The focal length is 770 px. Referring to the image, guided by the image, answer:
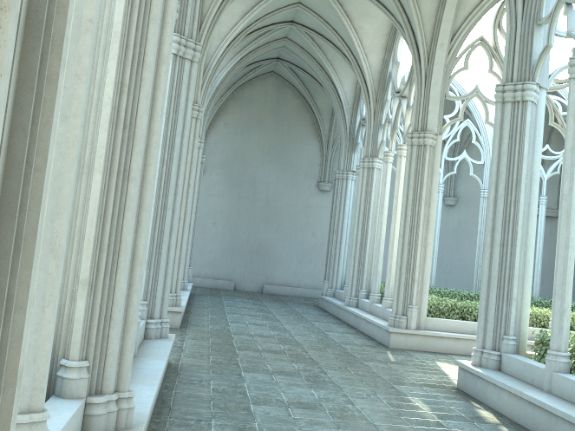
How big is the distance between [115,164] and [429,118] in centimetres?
1053

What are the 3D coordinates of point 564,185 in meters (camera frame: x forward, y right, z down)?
(8.42, 3.06, -0.34)

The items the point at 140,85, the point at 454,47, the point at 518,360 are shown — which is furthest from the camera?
the point at 454,47

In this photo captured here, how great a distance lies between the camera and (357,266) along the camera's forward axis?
19.1 metres

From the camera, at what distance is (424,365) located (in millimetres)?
12228

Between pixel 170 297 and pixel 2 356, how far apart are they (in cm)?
1246

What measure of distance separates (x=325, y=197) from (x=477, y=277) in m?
6.39

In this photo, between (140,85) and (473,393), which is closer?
(140,85)

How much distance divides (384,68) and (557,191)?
39.7 ft

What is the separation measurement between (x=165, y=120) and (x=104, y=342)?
492 cm

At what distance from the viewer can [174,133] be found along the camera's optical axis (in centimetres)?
951

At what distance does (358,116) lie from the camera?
2234cm

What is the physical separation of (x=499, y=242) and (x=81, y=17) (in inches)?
299

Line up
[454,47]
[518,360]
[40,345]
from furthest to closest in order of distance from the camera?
1. [454,47]
2. [518,360]
3. [40,345]

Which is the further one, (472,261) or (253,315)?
(472,261)

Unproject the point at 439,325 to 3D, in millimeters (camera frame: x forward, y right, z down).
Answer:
(14569, 2866, 2073)

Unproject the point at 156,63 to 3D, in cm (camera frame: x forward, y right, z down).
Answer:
(504, -86, -100)

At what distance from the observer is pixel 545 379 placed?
27.4 feet

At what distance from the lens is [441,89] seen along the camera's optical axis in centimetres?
1457

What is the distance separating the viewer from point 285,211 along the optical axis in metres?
27.1

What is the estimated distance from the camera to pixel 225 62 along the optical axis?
21797 mm

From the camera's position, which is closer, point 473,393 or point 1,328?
point 1,328

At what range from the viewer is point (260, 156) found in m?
27.1
